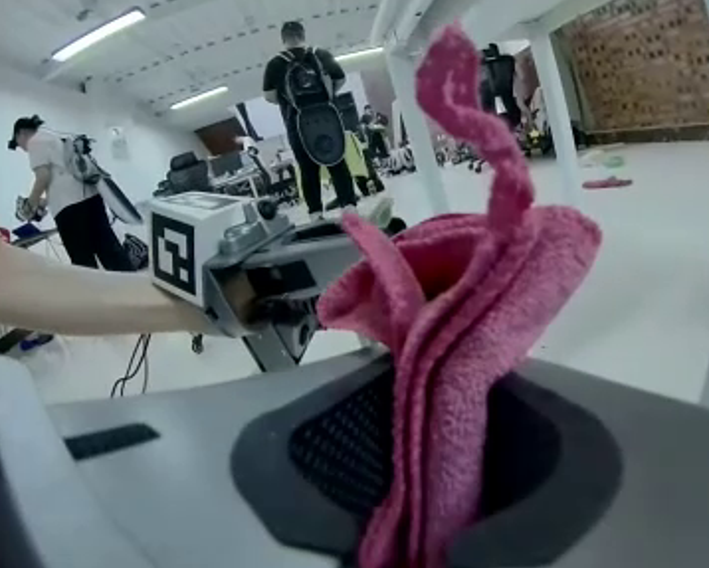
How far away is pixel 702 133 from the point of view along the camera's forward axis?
37.22 inches

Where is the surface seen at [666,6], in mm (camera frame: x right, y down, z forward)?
(1950, -1673, 672)

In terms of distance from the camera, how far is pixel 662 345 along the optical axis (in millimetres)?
368

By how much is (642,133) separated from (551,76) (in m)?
1.827

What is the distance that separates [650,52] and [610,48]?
375 millimetres

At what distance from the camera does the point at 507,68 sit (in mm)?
1861

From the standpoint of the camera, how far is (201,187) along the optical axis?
3.452m

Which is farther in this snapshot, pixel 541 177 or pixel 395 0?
pixel 541 177

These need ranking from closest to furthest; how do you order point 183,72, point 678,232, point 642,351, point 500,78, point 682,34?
point 642,351
point 678,232
point 682,34
point 500,78
point 183,72

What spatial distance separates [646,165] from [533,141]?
1.231 meters

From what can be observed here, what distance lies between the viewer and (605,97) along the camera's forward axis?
1574mm

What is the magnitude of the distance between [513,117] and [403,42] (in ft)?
7.119

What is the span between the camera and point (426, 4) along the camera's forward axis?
0.371 m

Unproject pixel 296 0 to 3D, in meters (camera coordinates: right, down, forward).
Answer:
(-1.064, -3.747, 3.005)

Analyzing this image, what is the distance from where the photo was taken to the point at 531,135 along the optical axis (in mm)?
2026

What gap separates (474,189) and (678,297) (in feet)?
5.994

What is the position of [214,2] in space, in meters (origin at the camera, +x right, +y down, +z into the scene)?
(-1.868, -3.034, 2.464)

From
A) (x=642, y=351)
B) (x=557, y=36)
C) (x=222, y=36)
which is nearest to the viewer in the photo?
(x=642, y=351)

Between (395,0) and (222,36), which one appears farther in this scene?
(222,36)

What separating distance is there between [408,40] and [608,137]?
7.970 feet

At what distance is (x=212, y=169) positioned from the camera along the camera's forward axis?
17.718 ft

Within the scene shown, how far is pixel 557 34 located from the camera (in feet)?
4.673
